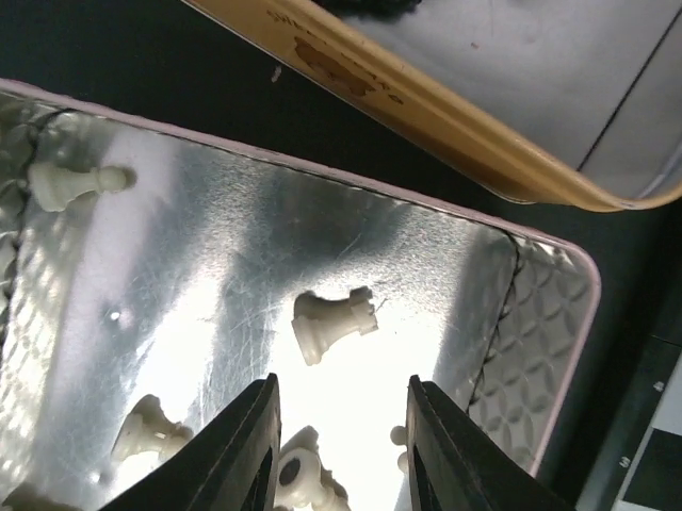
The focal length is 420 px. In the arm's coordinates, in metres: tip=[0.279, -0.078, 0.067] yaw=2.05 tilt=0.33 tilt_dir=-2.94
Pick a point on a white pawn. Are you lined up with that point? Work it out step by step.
White pawn: at (55, 185)
Going straight down, the gripper lands at: (332, 328)
Gap right in the picture ≈ -0.087 m
Gap up in the picture ≈ 0.051 m
Picture right, in the arm's axes = (cos(yaw), sin(yaw)) = (cos(2.05), sin(2.05)) = (-0.461, 0.887)
Picture up, in the arm's axes = (-sin(yaw), cos(yaw)) = (-0.887, -0.461)
Move = gap right × picture right + gap up × picture up = -0.087 × (-0.461, 0.887) + 0.051 × (-0.887, -0.461) = (-0.005, -0.101) m
Target = tip + move = (0.279, -0.078) + (-0.005, -0.101) = (0.274, -0.179) m
Length of the move = √((-0.005)² + (-0.101)²) = 0.101 m
Lined up (within 0.02 m)? 0.101 ≥ 0.02, so no
